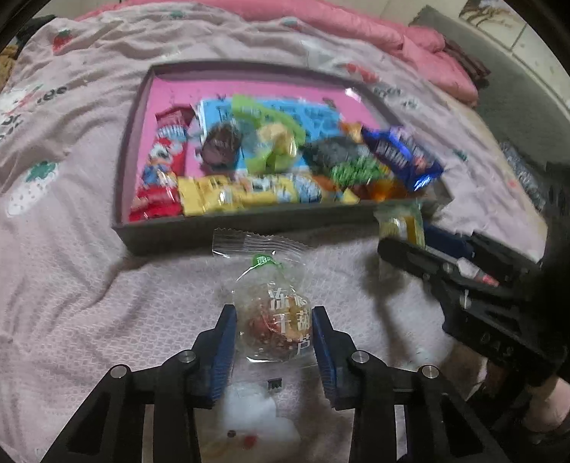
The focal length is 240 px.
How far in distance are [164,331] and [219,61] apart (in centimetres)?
28.6

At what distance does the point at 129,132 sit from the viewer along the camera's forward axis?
139mm

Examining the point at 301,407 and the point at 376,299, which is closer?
the point at 301,407

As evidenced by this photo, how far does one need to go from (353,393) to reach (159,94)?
28.9 centimetres

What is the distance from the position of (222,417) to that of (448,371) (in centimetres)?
18.0

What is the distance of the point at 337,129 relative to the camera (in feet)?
0.806

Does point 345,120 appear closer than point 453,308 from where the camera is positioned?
No

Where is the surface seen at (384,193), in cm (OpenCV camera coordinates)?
(8.3, -3.3, 18.5)

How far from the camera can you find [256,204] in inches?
5.17

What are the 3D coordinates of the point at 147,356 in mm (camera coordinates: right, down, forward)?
(-74, 65, 97)

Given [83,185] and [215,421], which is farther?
[83,185]

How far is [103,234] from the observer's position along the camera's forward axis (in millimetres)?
119

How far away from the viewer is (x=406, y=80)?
0.431 meters

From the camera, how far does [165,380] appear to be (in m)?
0.057

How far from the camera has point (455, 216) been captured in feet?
0.760

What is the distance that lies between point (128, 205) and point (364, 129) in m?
0.199

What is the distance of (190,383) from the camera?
6.2cm

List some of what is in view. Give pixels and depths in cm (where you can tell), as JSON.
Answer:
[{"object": "pink strawberry-print bedspread", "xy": [72, 295]}, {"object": "grey tray", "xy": [173, 233], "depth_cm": 11.7}]
